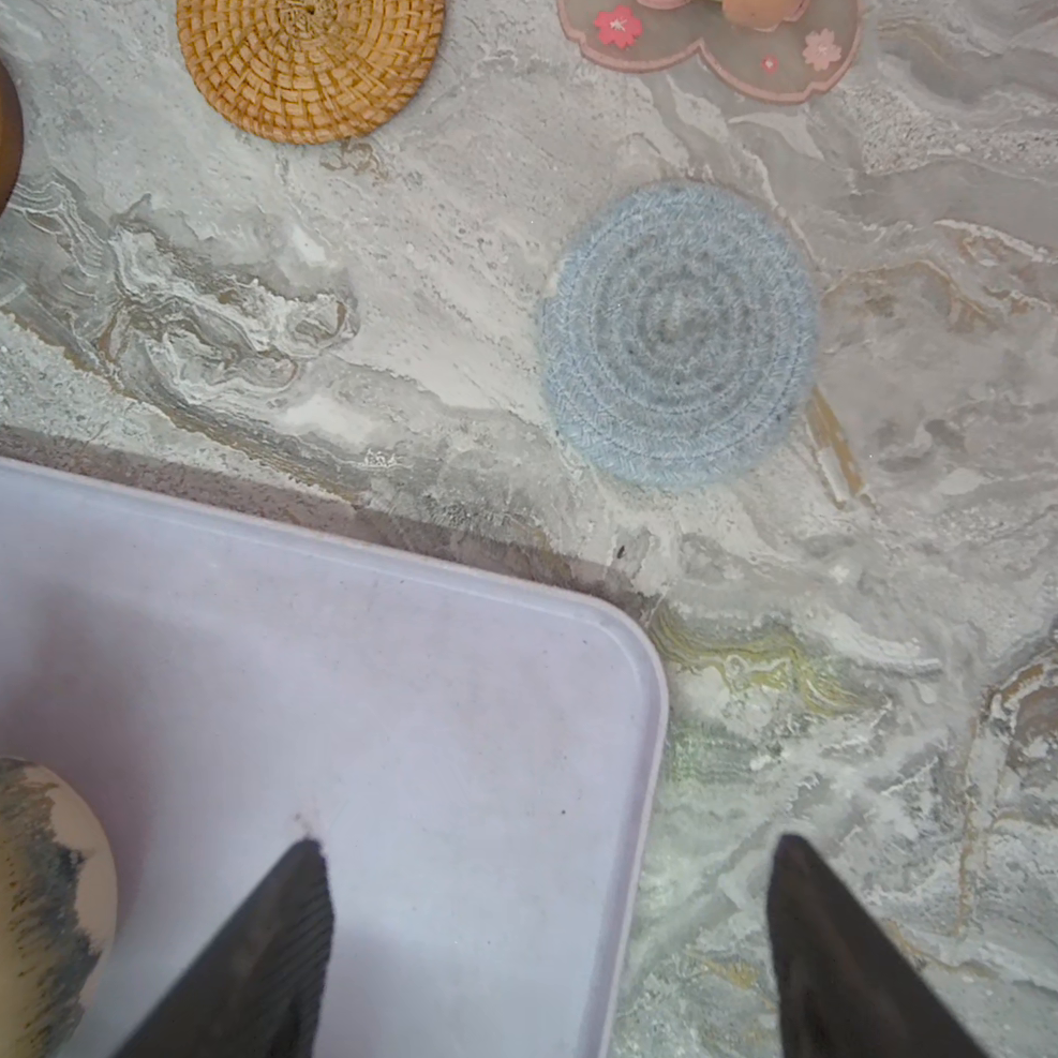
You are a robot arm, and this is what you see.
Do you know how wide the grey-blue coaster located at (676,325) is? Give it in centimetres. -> around 10.2 centimetres
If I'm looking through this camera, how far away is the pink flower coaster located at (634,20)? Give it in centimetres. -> around 28.6 centimetres
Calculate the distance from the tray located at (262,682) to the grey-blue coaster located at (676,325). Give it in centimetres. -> around 19.5 centimetres
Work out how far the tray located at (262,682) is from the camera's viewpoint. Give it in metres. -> around 0.262 metres
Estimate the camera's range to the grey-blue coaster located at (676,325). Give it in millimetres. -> around 270 millimetres
